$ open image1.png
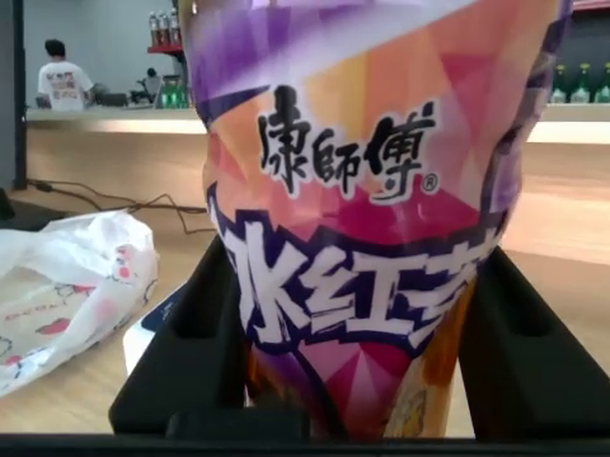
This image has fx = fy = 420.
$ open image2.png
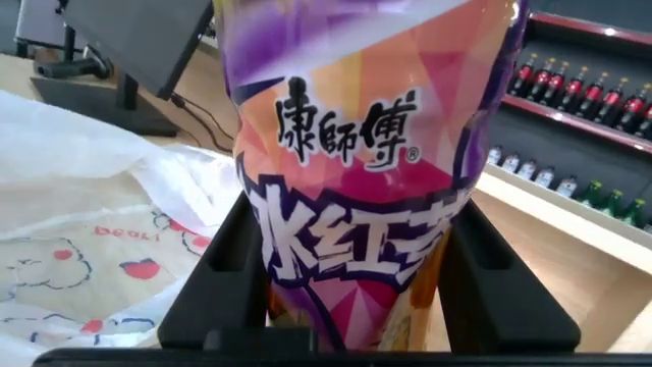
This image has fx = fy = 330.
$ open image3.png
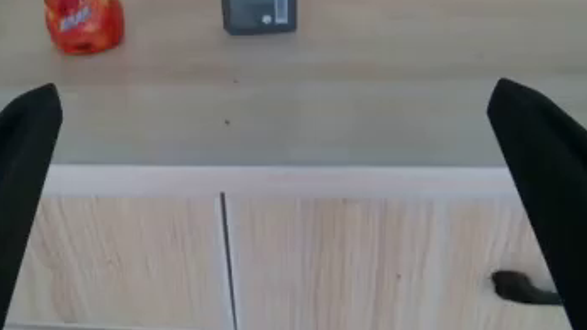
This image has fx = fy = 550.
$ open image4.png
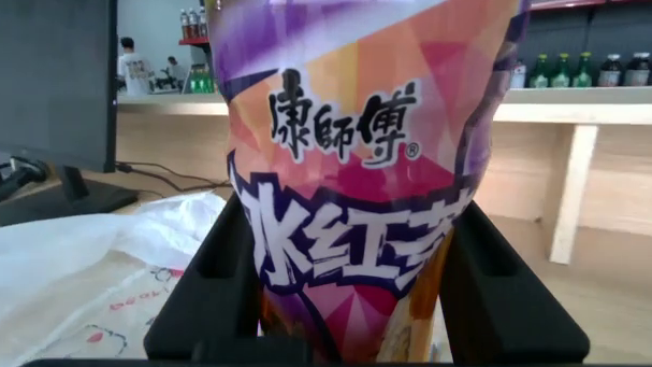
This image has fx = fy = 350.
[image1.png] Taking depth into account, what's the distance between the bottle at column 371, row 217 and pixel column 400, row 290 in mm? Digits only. 15
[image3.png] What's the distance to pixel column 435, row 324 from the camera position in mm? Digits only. 394
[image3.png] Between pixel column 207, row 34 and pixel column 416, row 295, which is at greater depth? pixel column 207, row 34
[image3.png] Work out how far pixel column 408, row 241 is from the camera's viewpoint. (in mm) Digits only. 343
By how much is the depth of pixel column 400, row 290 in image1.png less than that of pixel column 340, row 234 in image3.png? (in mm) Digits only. 269
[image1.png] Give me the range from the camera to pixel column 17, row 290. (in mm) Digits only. 504
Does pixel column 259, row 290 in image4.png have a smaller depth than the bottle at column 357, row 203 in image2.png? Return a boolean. false
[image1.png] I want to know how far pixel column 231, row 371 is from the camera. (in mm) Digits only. 79
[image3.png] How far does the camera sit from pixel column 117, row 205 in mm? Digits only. 330
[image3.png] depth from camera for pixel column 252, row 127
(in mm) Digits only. 360
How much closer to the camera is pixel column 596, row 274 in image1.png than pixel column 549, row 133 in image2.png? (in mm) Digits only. 1238
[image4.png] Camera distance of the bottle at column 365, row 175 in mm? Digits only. 65
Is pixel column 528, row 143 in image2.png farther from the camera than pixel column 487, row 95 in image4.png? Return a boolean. true
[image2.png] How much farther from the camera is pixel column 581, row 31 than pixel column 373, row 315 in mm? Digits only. 1480
